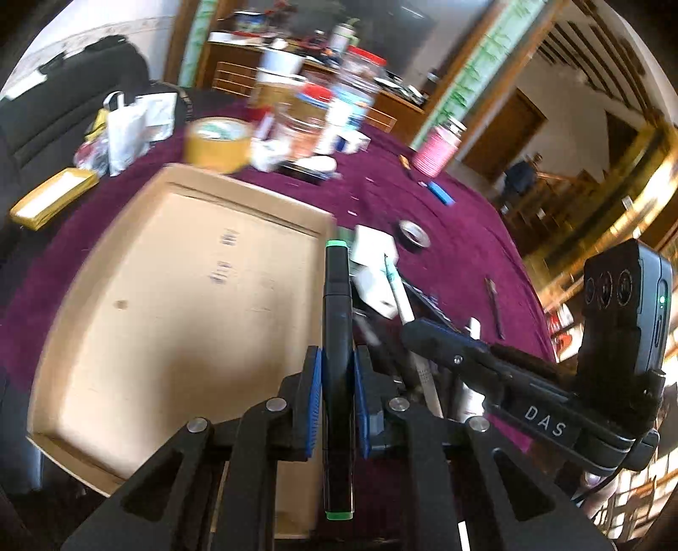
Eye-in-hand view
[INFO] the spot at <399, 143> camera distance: 71.6 cm
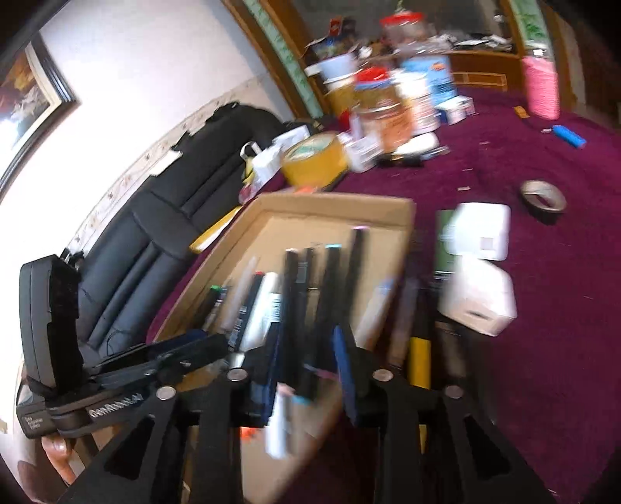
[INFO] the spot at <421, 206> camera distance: 24.4 cm
